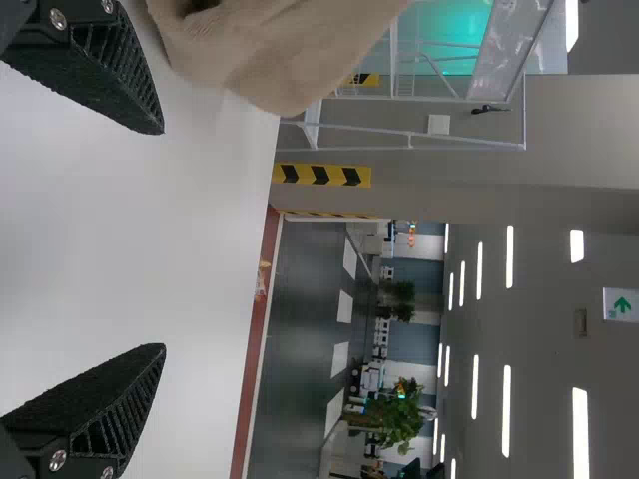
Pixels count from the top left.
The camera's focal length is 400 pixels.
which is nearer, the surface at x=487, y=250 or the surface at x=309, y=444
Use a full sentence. Comparing the surface at x=487, y=250 with the surface at x=309, y=444, the nearer to the camera is the surface at x=309, y=444.
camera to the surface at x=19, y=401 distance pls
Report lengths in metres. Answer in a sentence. The distance from the camera to the surface at x=19, y=401 comes out to 0.2m.
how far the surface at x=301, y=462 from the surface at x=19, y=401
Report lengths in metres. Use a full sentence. The actual distance between the surface at x=301, y=462 and the surface at x=19, y=401 is close to 5.2m.
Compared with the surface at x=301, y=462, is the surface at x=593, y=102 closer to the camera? Yep
